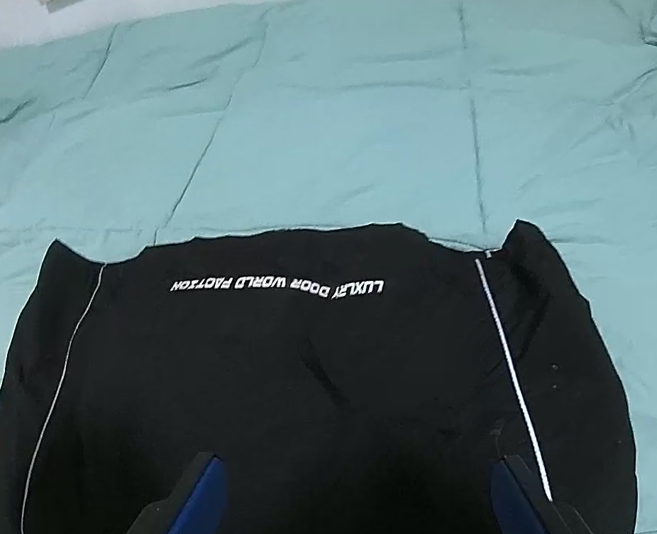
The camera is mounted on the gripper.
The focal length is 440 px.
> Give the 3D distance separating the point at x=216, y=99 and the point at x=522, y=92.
477 millimeters
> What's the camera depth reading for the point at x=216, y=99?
663 millimeters
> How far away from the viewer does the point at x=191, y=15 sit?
831 millimeters
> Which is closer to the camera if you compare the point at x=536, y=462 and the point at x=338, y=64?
the point at x=536, y=462
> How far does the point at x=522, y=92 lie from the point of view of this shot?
594 millimeters
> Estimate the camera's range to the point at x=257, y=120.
610 millimeters
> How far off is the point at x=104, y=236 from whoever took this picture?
517 millimeters
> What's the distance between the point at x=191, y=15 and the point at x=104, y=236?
611 millimeters
